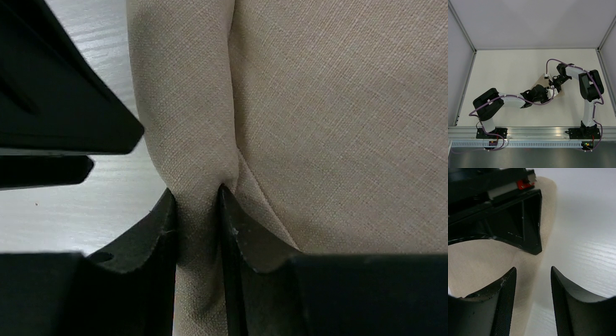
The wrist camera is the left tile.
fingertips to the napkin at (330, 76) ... 7.5 centimeters
